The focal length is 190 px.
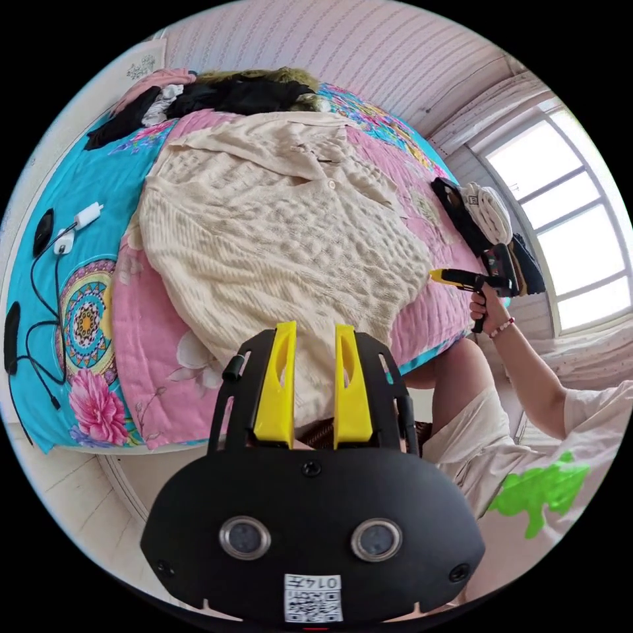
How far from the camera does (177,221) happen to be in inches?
7.00

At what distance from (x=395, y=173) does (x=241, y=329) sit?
0.71 meters

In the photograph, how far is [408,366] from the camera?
0.40 meters

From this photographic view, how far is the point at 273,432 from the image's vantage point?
0.06 metres

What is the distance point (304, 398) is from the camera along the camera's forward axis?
22.3 centimetres

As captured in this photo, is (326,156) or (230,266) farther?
(326,156)

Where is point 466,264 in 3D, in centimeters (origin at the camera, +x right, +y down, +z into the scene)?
(56.3, -22.2, 55.0)

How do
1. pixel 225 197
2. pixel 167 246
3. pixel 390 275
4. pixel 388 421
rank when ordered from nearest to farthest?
pixel 388 421
pixel 167 246
pixel 225 197
pixel 390 275

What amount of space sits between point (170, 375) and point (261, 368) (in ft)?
0.56

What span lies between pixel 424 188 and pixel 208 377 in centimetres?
90.5

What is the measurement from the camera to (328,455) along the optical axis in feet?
0.16

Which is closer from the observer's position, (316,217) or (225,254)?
(225,254)

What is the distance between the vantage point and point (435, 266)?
1.414ft

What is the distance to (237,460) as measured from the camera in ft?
0.15

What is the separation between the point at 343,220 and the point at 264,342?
0.927 ft

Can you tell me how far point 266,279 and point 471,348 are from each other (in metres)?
0.62

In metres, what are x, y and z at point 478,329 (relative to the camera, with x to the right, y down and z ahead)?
(0.355, 0.015, 0.319)

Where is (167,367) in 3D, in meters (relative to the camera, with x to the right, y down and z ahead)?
(-0.174, 0.052, 0.167)

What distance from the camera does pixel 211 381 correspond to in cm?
18.8

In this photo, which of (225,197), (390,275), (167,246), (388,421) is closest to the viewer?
(388,421)

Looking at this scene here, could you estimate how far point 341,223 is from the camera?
29.2 cm

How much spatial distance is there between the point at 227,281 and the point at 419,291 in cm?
35.6

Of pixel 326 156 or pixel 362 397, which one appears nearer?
pixel 362 397
